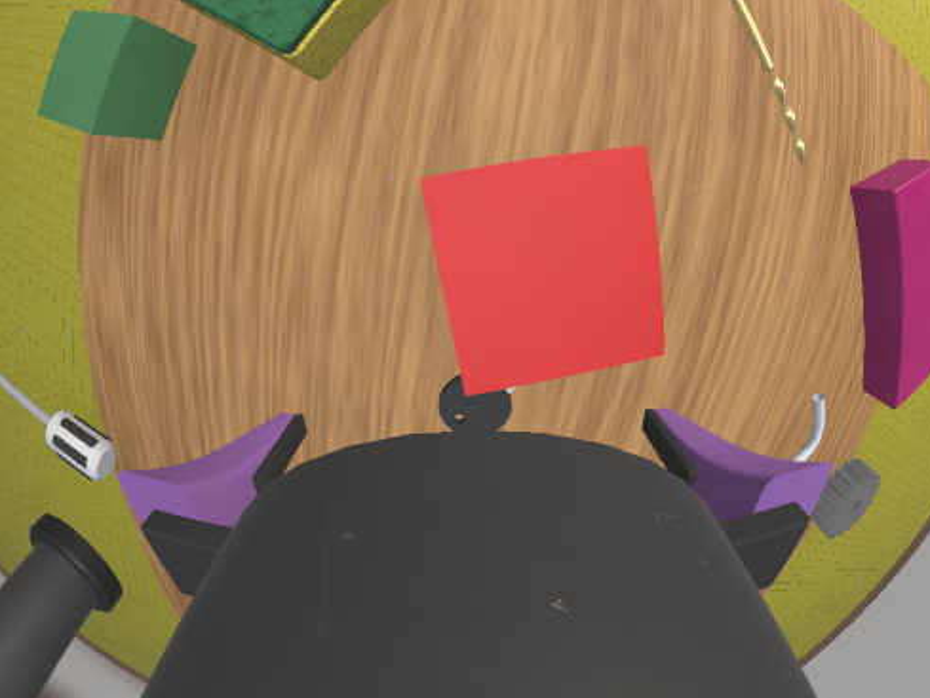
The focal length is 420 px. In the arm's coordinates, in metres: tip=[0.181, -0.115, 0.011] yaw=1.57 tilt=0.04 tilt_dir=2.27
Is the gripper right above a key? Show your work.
Key: pixel (474, 407)
Spot straight below the gripper: (470, 364)
Error right in the image: about 0.001 m
Error up in the image: about -0.015 m
Image right, in the arm's axes = (cos(yaw), sin(yaw)) = (cos(1.57), sin(1.57)) = (0.001, 1.000)
Image up, in the arm's axes = (-sin(yaw), cos(yaw)) = (-1.000, 0.001)
Move = error right * image right + error up * image up = 0.001 * (0.001, 1.000) + (-0.015) * (-1.000, 0.001) = (0.015, 0.001) m
Goal = tip + move = (0.181, -0.115) + (0.015, 0.001) = (0.196, -0.114) m
Distance to move = sqrt(0.015^2 + 0.001^2) = 0.015 m
Lined up (within 0.02 m)? 0.015 < 0.02, so yes
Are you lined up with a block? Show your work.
Block: pixel (115, 77)
Spot straight below the gripper: (470, 364)
Error right in the image: about -0.103 m
Error up in the image: about 0.103 m
Image right, in the arm's axes = (cos(yaw), sin(yaw)) = (cos(1.57), sin(1.57)) = (0.001, 1.000)
Image up, in the arm's axes = (-sin(yaw), cos(yaw)) = (-1.000, 0.001)
Move = error right * image right + error up * image up = -0.103 * (0.001, 1.000) + 0.103 * (-1.000, 0.001) = (-0.103, -0.103) m
Goal = tip + move = (0.181, -0.115) + (-0.103, -0.103) = (0.078, -0.218) m
Distance to move = sqrt((-0.103)^2 + (-0.103)^2) = 0.146 m
Lined up (within 0.02 m)? 0.146 >= 0.02, so no
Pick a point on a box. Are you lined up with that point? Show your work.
Box: pixel (902, 276)
Spot straight below the gripper: (470, 364)
Error right in the image: about 0.183 m
Error up in the image: about 0.038 m
Image right, in the arm's axes = (cos(yaw), sin(yaw)) = (cos(1.57), sin(1.57)) = (0.001, 1.000)
Image up, in the arm's axes = (-sin(yaw), cos(yaw)) = (-1.000, 0.001)
Move = error right * image right + error up * image up = 0.183 * (0.001, 1.000) + 0.038 * (-1.000, 0.001) = (-0.038, 0.183) m
Goal = tip + move = (0.181, -0.115) + (-0.038, 0.183) = (0.143, 0.068) m
Distance to move = sqrt((-0.038)^2 + 0.183^2) = 0.187 m
Lined up (within 0.02 m)? 0.187 >= 0.02, so no
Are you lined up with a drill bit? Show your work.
Drill bit: pixel (769, 67)
Spot straight below the gripper: (470, 364)
Error right in the image: about 0.113 m
Error up in the image: about 0.112 m
Image right, in the arm's axes = (cos(yaw), sin(yaw)) = (cos(1.57), sin(1.57)) = (0.001, 1.000)
Image up, in the arm's axes = (-sin(yaw), cos(yaw)) = (-1.000, 0.001)
Move = error right * image right + error up * image up = 0.113 * (0.001, 1.000) + 0.112 * (-1.000, 0.001) = (-0.112, 0.113) m
Goal = tip + move = (0.181, -0.115) + (-0.112, 0.113) = (0.069, -0.002) m
Distance to move = sqrt((-0.112)^2 + 0.113^2) = 0.159 m
Lined up (within 0.02 m)? 0.159 >= 0.02, so no
